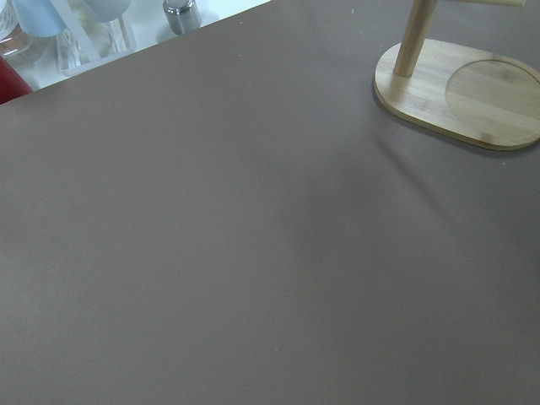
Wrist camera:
- what is distance between the surface at (509,141) and the surface at (510,211)
Say it as you would aloud.
- Eight centimetres.
- How much distance separates the camera from the surface at (45,392)? Say it as you would aloud.
- Thirty-nine centimetres.
- From this vantage point, how far off is the surface at (82,127)? Say it as you would aloud.
- Fifty-two centimetres.
- depth of the surface at (483,155)
Say it as you would aloud.
- Forty-six centimetres.
- In this picture, how far from the camera is the surface at (510,211)? Say it as you would aloud.
- Forty-three centimetres.
- Could you work out the distance between the surface at (483,155) and the surface at (82,127)? Say it as you would aloud.
- Fifty centimetres.
